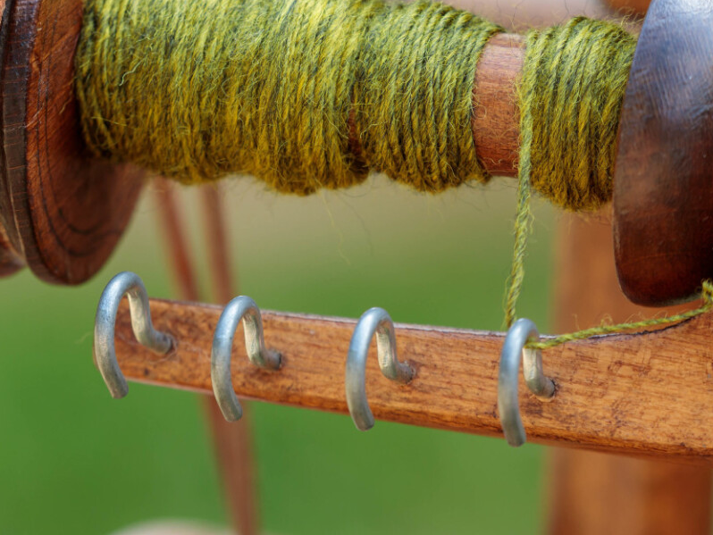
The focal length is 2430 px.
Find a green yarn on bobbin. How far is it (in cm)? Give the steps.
Location: (332, 87)
Edges: (80, 45), (616, 128)
Size in pixels = sqrt((616 - 80)^2 + (128 - 45)^2) = 542 px
Actual size ≈ 9.0 cm
Distance from the camera = focal length * actual size / size in pixels = 2430 * 9.0 / 542 = 40.4 cm
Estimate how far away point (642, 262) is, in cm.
36.3
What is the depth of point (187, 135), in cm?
40.6
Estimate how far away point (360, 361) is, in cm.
38.1
